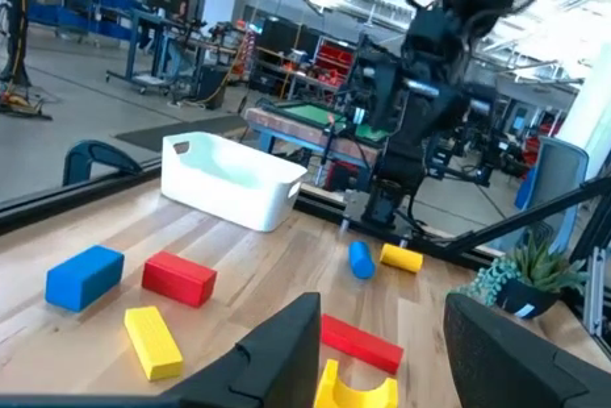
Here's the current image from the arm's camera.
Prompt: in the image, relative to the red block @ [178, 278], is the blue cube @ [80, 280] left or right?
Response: Left

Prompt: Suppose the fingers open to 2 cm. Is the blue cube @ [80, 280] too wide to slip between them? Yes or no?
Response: Yes

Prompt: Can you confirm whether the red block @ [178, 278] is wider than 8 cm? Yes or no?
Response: No

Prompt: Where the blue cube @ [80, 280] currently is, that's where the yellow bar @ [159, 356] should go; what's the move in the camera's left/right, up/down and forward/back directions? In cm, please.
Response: Left by 7.7 cm; up by 5.4 cm; forward by 2.6 cm

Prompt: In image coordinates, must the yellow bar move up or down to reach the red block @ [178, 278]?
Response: Up

